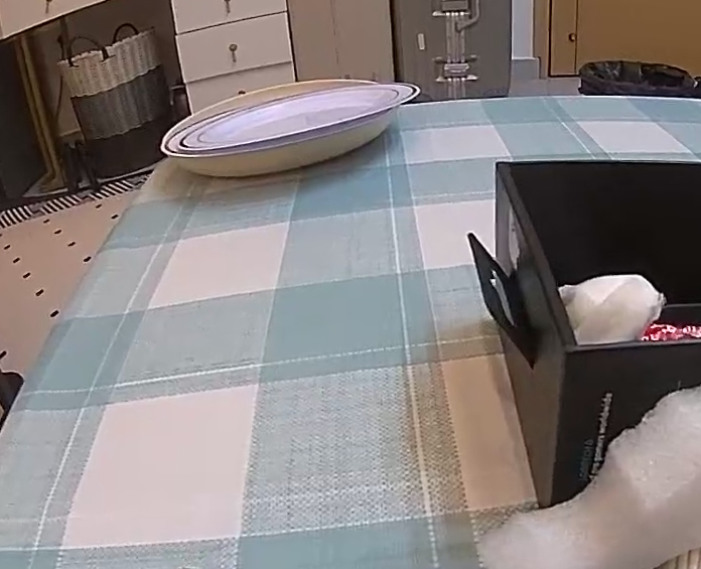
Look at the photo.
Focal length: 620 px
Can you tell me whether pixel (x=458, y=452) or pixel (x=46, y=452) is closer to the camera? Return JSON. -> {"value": "pixel (x=458, y=452)"}
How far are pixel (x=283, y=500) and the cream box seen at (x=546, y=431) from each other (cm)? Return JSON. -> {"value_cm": null}
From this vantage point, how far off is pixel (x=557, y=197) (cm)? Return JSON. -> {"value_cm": 23.3}
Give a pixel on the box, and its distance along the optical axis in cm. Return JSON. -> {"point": [694, 375], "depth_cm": 13.2}
